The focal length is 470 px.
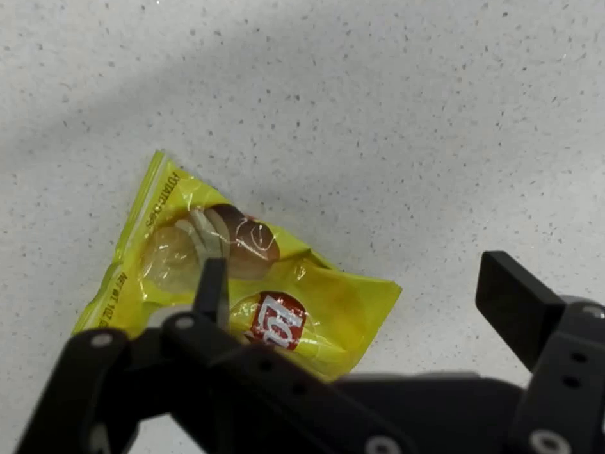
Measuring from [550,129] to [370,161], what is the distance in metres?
0.103

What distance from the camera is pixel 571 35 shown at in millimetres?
257

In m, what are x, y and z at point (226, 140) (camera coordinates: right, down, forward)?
(-0.041, -0.046, 0.249)

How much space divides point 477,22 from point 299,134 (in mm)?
105

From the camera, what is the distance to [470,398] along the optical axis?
0.095 m

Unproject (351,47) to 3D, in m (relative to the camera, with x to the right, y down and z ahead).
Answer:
(0.024, -0.091, 0.241)

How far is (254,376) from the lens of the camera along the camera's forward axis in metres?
0.089

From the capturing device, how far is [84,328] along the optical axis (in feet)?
0.886

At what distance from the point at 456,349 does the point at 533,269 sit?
0.246ft

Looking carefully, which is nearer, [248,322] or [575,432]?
[575,432]

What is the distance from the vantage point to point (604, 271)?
32.5 cm

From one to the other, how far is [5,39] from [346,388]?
0.722 ft

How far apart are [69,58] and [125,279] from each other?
0.385 feet

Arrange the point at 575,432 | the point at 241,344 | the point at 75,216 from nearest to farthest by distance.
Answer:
the point at 575,432
the point at 241,344
the point at 75,216

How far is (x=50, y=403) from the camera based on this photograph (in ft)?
0.283

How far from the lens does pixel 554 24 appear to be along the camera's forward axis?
0.252 metres

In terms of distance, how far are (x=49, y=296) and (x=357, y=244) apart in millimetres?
191

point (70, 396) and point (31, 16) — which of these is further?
point (31, 16)

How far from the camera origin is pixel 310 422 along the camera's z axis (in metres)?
0.076

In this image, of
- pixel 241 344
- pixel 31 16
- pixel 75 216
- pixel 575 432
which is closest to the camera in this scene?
pixel 575 432

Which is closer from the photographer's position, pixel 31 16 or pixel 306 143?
pixel 31 16

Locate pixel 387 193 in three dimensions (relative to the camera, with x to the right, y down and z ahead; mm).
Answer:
(49, -20, 282)

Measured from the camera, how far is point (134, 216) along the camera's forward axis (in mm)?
250
